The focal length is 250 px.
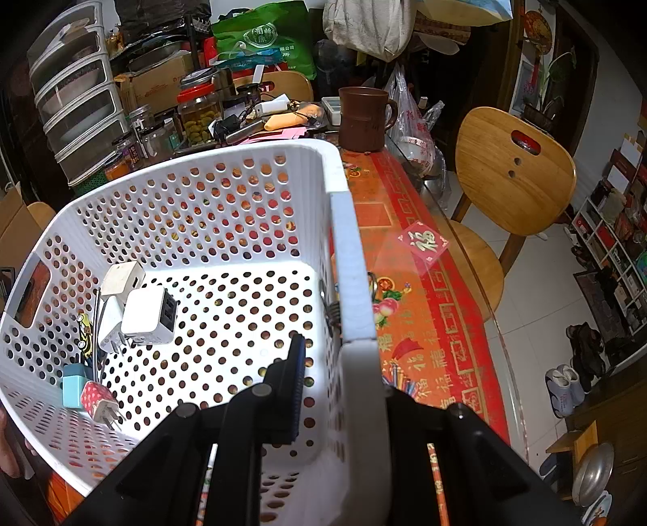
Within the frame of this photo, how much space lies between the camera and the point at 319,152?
5.56 inches

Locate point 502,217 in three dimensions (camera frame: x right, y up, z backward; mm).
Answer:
(587, 195, -627)

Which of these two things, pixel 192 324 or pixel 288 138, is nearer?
pixel 192 324

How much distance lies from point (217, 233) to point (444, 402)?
0.247m

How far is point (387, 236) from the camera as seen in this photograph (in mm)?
274

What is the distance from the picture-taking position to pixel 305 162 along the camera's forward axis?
0.517 feet

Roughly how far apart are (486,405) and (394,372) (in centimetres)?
9.3

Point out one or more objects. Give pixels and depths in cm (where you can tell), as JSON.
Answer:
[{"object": "brown mug", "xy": [363, 117], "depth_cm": 35.7}, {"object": "white multi-port charger", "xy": [150, 311], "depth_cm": 17.6}, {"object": "blue adapter", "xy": [72, 387]}, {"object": "wooden chair", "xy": [514, 177], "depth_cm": 53.8}, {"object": "red spotted plug", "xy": [99, 400]}]

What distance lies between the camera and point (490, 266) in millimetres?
692

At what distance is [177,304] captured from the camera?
0.210 meters

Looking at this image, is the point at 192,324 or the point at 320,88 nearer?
the point at 192,324

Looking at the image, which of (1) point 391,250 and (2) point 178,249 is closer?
(2) point 178,249

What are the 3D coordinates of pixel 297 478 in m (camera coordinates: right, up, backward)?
(-0.015, -0.129, -0.121)

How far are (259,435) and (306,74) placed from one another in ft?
3.511

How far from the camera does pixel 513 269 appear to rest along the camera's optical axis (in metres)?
1.189

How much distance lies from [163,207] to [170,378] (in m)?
0.153

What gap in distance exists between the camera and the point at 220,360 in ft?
0.604

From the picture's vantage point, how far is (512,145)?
497 mm
